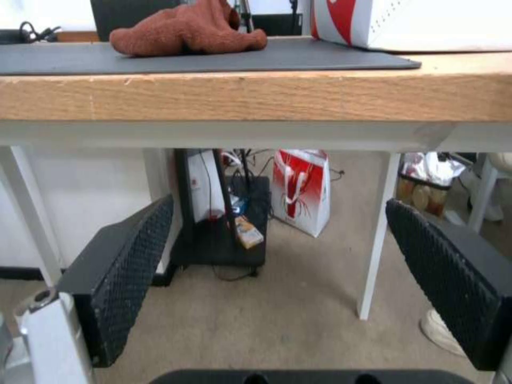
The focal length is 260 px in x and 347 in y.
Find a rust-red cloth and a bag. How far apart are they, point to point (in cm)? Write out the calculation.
Rust-red cloth: pixel (203, 27), depth ~ 25.1 cm
Bag: pixel (301, 183), depth ~ 138.6 cm
Gap across the image ~ 29.9 cm
Depth gap = 138.6 - 25.1 = 113.5 cm
Straight-line distance = sqrt(gap across the image**2 + depth gap**2) = sqrt(29.9**2 + 113.5**2) = 117.4 cm
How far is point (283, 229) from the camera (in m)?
1.452
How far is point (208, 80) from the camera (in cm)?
16.8
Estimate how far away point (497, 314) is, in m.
0.069
